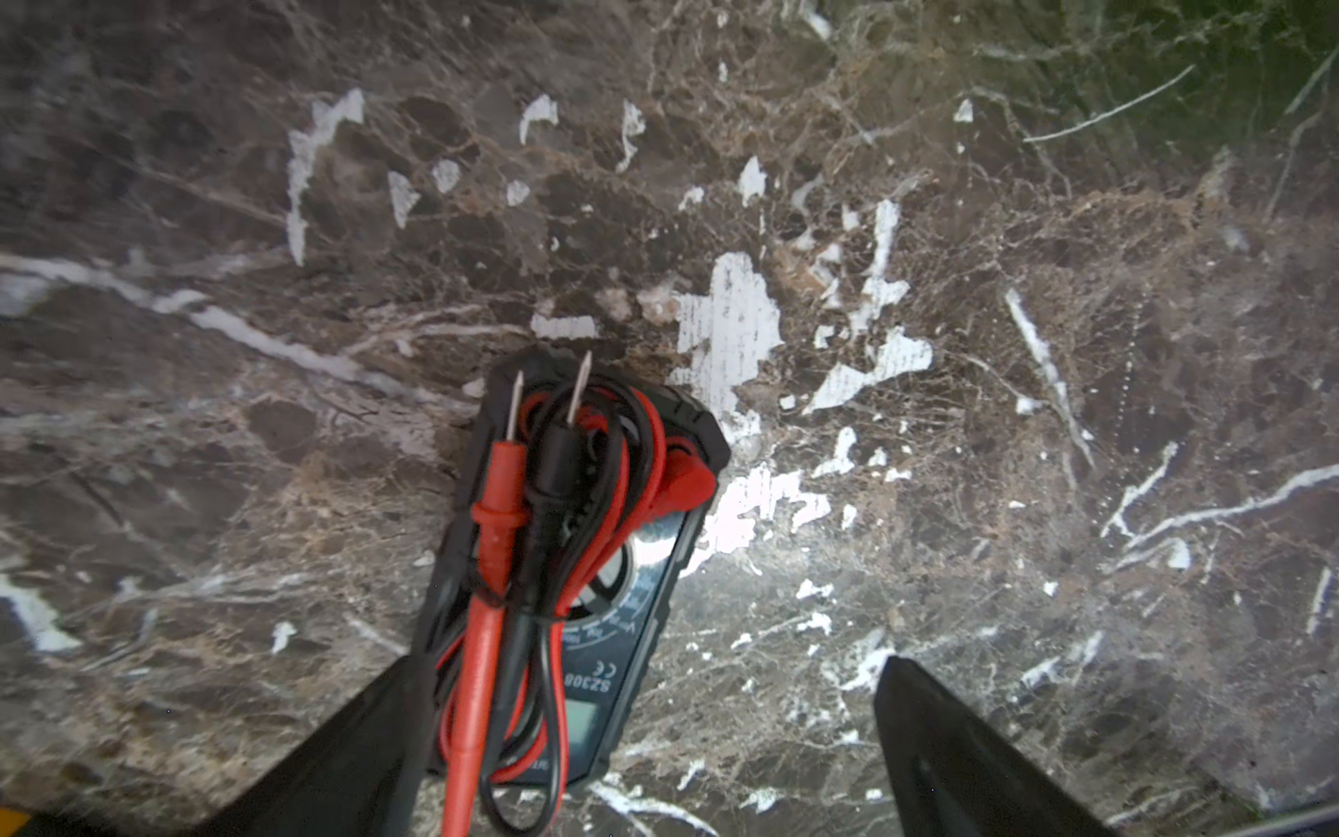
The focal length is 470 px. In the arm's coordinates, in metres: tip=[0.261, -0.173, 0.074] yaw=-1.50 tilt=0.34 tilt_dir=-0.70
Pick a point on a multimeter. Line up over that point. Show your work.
Multimeter: pixel (581, 651)
Spot straight below the gripper: (624, 587)
Gap right in the picture ≈ -0.012 m
Gap up in the picture ≈ -0.018 m
Picture right, in the arm's axes = (cos(yaw), sin(yaw)) = (cos(-1.50), sin(-1.50)) = (0.071, -0.997)
Picture up, in the arm's axes = (-sin(yaw), cos(yaw)) = (0.997, 0.071)
Move = gap right × picture right + gap up × picture up = -0.012 × (0.071, -0.997) + (-0.018) × (0.997, 0.071) = (-0.019, 0.011) m
New position = tip + move = (0.261, -0.173) + (-0.019, 0.011) = (0.242, -0.162) m
Length of the move = √((-0.019)² + 0.011²) = 0.022 m
Already lined up (within 0.02 m)? 0.022 ≥ 0.02, so no
